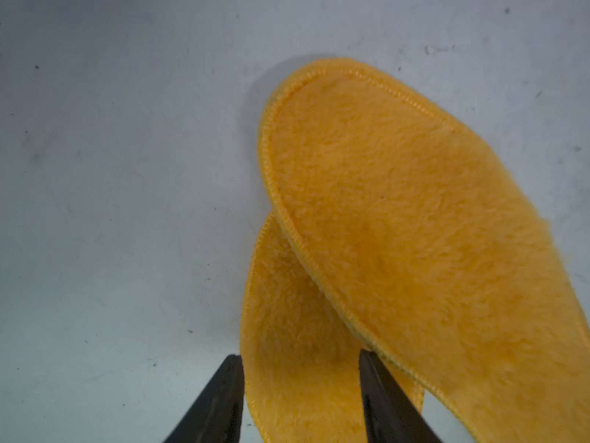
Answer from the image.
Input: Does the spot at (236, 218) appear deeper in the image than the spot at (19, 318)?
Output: no
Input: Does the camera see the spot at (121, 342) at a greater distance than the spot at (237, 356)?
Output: yes
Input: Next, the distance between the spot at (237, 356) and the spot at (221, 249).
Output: They're about 4.1 cm apart.
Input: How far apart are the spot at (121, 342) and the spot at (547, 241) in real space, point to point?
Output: Somewhere around 18.8 cm.
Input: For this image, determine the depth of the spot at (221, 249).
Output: Depth: 10.8 cm.
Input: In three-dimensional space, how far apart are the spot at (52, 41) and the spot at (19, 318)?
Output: Close to 12.6 cm.
